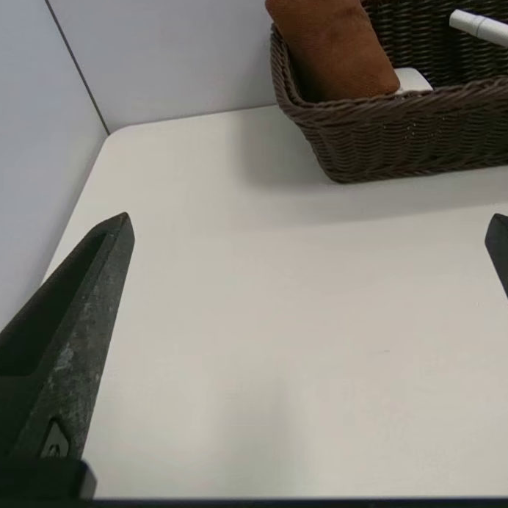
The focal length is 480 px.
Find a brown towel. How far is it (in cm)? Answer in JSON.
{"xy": [316, 11], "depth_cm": 40.3}
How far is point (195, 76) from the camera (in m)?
0.535
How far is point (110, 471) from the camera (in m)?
0.288
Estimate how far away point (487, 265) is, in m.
0.345
